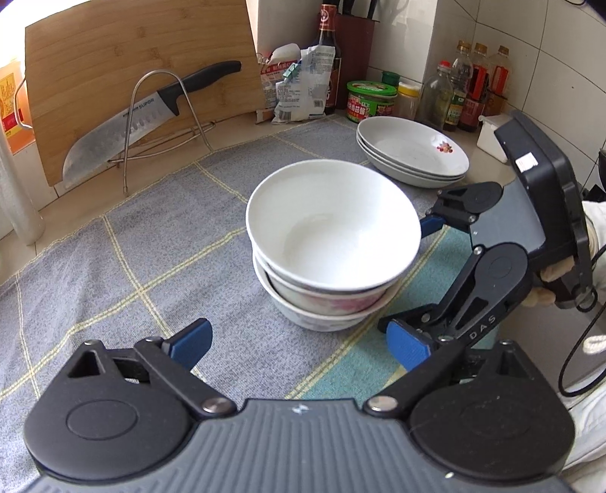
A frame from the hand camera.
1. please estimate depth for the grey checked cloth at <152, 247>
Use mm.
265 mm.
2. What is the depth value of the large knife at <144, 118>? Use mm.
I'd estimate 302 mm.
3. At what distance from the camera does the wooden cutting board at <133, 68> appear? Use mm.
Somewhere near 269 mm.
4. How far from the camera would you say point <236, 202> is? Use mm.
About 322 mm.
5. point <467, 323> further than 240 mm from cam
No
